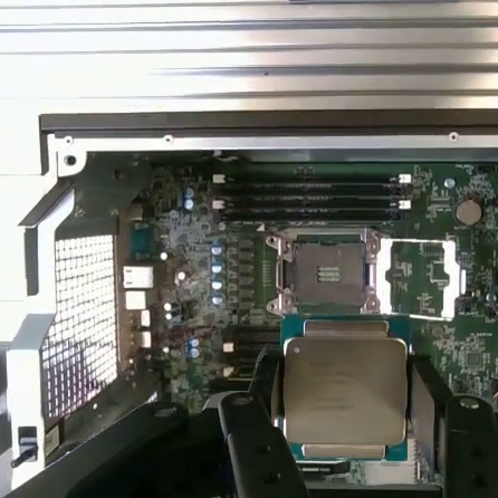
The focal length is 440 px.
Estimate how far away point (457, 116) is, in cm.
21.1
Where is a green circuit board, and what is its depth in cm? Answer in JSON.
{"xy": [187, 241], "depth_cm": 36.8}
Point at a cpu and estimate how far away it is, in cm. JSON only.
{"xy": [346, 396], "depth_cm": 15.4}
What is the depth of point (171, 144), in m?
0.216
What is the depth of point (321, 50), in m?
0.212
